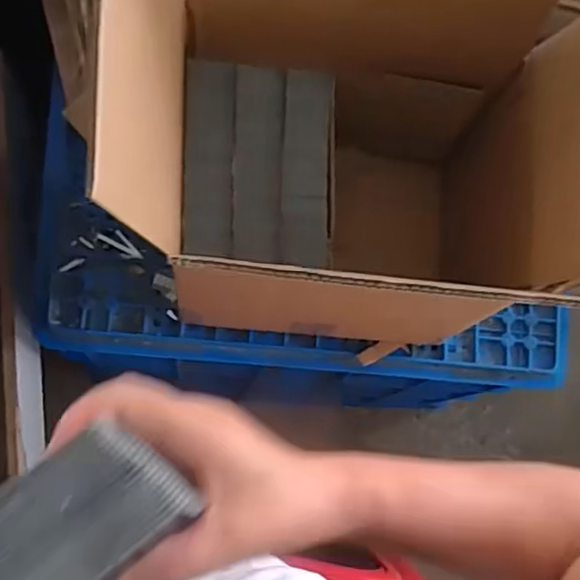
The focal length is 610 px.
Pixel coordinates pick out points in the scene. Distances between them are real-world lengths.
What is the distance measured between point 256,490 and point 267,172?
429mm

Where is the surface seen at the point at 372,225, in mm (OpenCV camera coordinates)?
(105, -71, 812)

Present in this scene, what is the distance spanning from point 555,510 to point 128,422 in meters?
0.212

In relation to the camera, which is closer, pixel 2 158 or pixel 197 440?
pixel 197 440

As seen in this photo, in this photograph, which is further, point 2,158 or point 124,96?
point 2,158

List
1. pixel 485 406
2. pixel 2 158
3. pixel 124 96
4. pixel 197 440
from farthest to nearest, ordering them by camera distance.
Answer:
pixel 485 406
pixel 2 158
pixel 124 96
pixel 197 440

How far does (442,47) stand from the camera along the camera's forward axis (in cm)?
64.6

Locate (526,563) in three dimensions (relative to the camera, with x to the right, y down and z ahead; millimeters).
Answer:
(120, 140, 289)

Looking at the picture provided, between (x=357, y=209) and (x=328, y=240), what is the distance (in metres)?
0.195

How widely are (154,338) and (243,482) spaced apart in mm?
491

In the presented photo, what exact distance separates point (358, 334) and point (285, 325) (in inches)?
3.26

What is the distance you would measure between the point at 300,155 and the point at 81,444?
0.461 m

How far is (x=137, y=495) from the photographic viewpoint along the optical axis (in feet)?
0.748

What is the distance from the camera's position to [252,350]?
73.8 cm

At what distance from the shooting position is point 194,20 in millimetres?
615

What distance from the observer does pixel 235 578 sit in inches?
18.97

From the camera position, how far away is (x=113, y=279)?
733 mm

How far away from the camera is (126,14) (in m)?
0.488

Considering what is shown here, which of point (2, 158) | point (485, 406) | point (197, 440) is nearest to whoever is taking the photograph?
point (197, 440)

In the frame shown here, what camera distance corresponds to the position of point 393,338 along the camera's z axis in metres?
0.687

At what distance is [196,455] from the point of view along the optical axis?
0.251 meters

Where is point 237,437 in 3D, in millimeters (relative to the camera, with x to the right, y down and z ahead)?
(-23, 67, 261)
